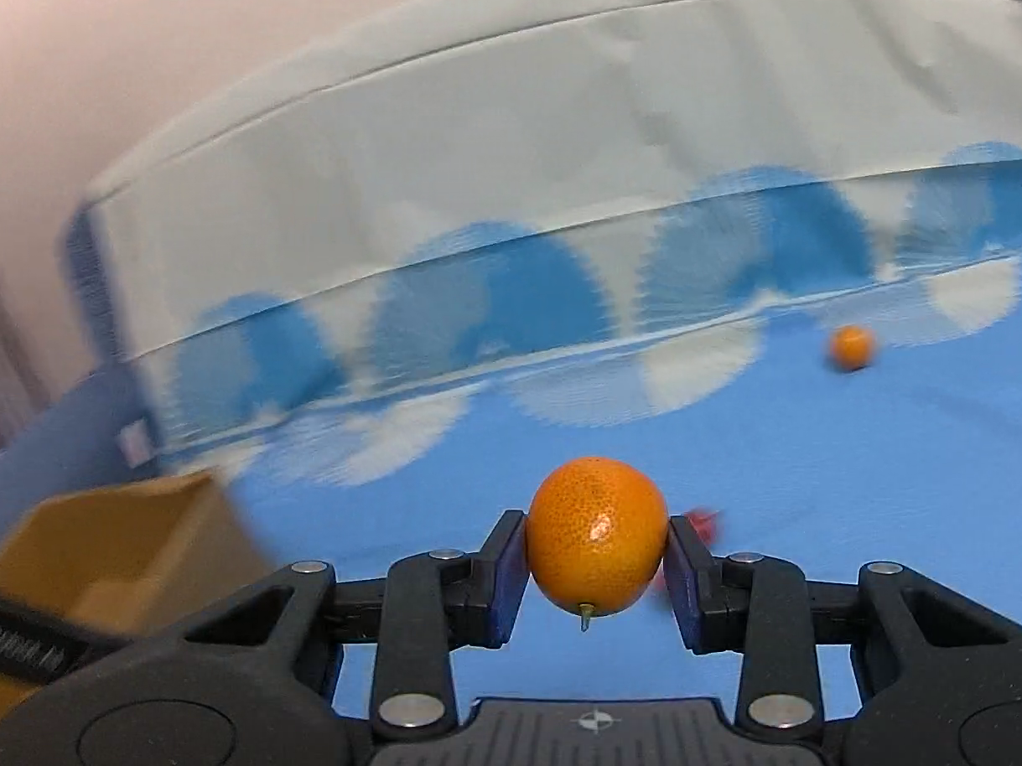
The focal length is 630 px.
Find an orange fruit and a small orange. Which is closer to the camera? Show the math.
Orange fruit: at (596, 529), depth ≈ 12.4 cm
Small orange: at (853, 344), depth ≈ 51.4 cm
Compare the depths: 12.4 < 51.4
Closer to the camera: orange fruit
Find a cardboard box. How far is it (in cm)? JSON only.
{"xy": [126, 559], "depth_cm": 44.3}
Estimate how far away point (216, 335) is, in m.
0.657
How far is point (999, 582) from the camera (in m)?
0.297
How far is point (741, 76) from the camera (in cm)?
58.9
